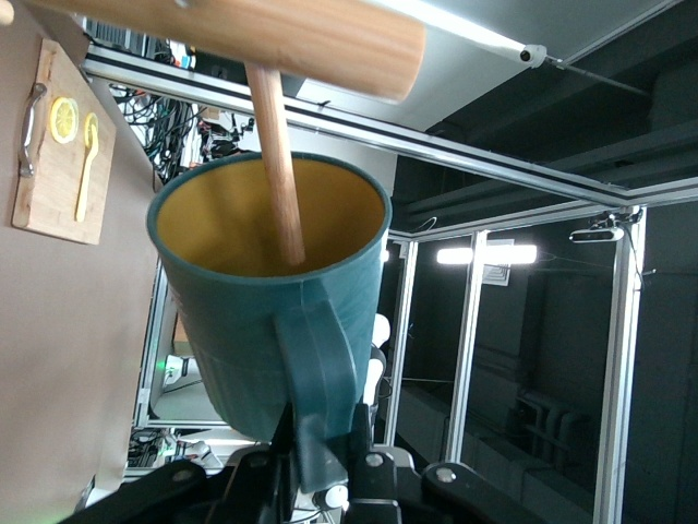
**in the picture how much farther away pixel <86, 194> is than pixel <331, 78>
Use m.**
Pixel <86, 194> sits 0.578 m further back.

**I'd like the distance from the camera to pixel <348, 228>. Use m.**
0.167 m from the camera.

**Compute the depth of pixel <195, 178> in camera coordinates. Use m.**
Around 0.146 m.

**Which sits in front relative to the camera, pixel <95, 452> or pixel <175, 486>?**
Pixel <175, 486> is nearer the lens.

